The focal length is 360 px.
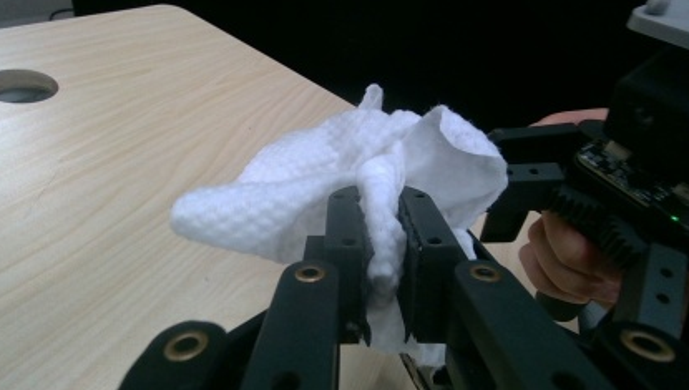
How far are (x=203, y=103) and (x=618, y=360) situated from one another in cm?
37.4

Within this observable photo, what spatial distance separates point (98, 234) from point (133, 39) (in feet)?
0.88

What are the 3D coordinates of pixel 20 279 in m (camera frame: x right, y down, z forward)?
(-0.180, 0.047, 0.198)

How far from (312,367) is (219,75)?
0.41 metres

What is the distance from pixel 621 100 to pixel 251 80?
366 millimetres

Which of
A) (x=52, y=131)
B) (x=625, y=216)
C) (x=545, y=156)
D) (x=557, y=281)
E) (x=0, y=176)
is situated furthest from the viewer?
(x=52, y=131)

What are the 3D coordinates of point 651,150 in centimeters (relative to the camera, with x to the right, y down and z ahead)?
(11.5, -1.7, 13.4)

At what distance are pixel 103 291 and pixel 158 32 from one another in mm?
334

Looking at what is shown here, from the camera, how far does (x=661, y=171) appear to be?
0.442 feet

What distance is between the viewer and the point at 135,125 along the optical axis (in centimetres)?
30.7

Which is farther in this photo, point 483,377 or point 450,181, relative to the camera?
point 450,181

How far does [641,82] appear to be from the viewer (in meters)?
0.13

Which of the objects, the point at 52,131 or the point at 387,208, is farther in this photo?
the point at 52,131

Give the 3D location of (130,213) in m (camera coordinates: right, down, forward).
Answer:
(-0.149, 0.013, 0.248)

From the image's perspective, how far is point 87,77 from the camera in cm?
32.6

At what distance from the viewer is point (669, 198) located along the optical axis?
0.423 ft

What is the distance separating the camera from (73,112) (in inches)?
11.54

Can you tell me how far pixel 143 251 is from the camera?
0.766 ft

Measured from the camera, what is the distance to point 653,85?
125 millimetres

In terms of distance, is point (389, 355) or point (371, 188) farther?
point (389, 355)

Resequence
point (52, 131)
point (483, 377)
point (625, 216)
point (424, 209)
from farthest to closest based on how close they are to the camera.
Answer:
point (52, 131), point (625, 216), point (424, 209), point (483, 377)

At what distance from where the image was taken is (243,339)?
6.4cm

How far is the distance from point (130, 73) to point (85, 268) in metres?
0.22
